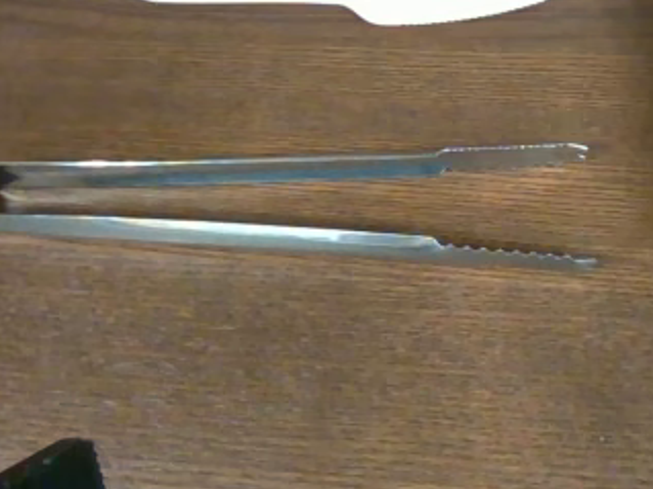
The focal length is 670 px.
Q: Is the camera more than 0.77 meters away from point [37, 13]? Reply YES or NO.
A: NO
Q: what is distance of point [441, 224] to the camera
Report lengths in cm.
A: 21.7 centimeters
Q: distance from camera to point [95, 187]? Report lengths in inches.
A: 10.1 inches
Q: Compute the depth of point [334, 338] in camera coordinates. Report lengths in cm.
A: 20.9 centimeters
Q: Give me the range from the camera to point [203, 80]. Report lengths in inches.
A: 10.6 inches
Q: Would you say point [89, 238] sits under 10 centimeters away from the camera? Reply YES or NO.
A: NO
